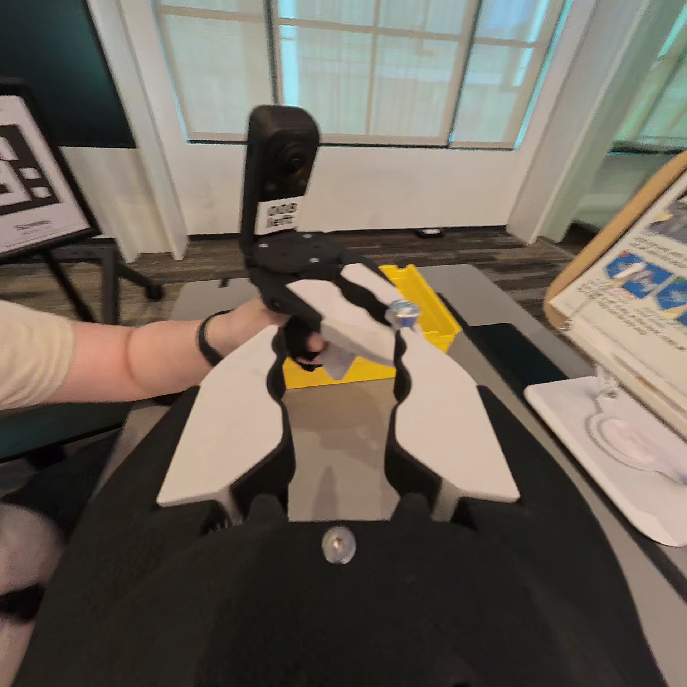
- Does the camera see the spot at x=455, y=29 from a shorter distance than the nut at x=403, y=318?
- Nope
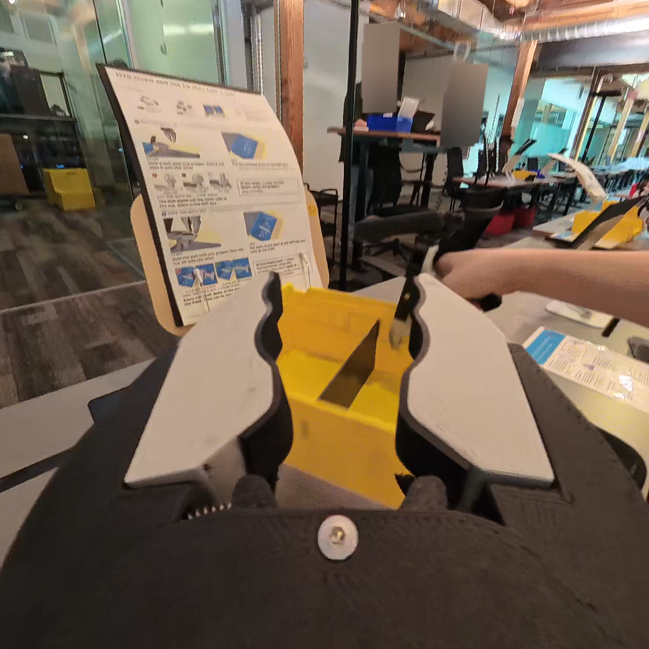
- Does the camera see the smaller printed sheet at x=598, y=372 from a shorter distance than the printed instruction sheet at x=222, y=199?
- Nope
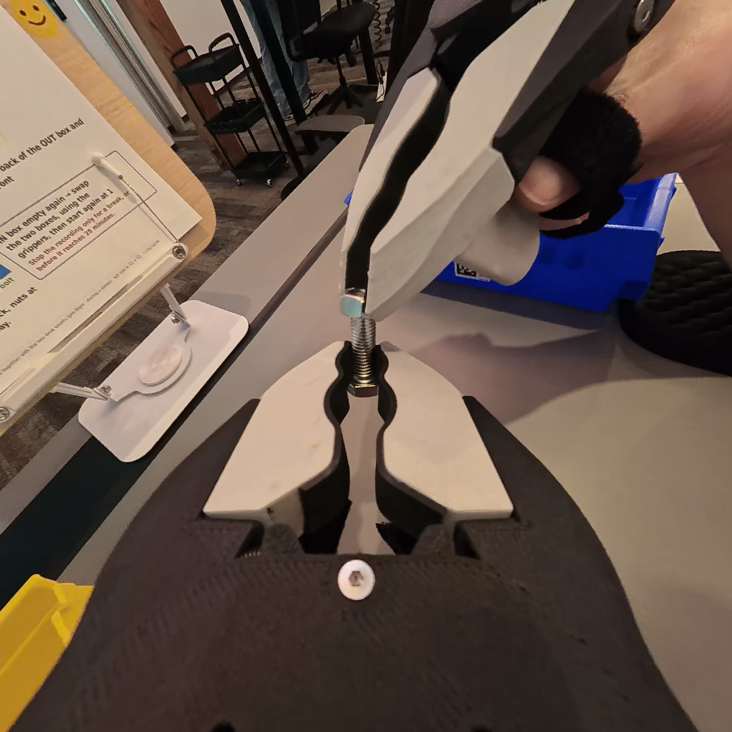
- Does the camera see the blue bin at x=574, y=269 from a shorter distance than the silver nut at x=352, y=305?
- Nope
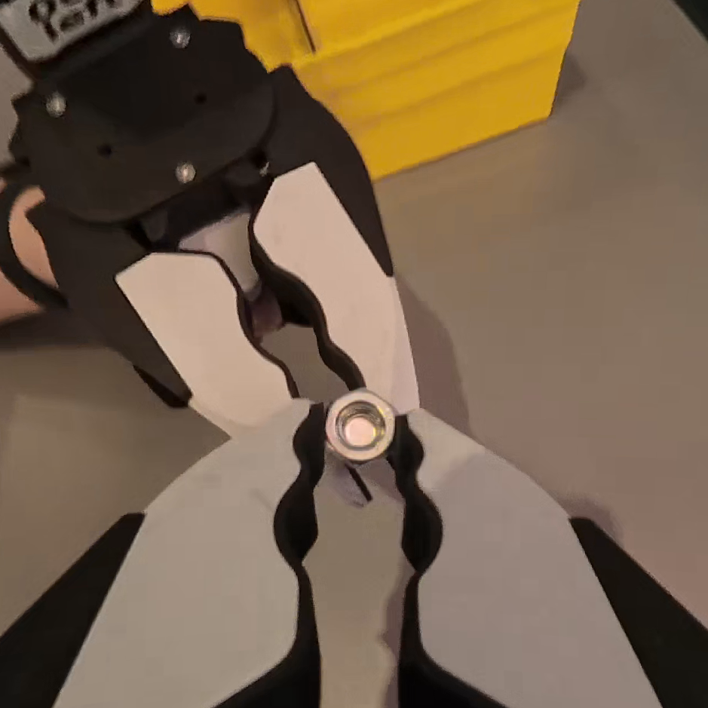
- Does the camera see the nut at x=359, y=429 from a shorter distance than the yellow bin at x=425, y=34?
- Yep
